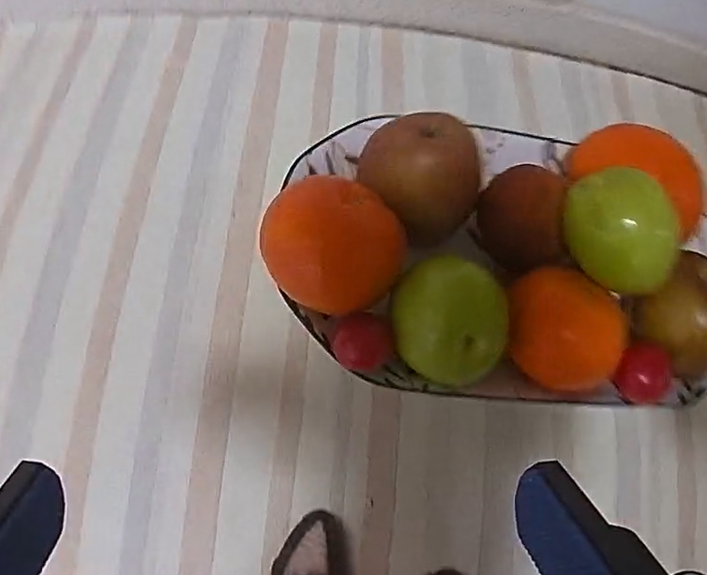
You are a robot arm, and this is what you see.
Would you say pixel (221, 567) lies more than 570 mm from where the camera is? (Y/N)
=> N
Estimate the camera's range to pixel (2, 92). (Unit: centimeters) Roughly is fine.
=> Around 34 cm
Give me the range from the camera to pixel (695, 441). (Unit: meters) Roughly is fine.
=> Around 0.29 m
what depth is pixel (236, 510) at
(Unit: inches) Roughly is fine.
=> Around 10 in
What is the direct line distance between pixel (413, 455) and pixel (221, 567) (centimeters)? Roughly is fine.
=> Around 10 cm
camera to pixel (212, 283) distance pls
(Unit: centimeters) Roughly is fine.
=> Around 29 cm
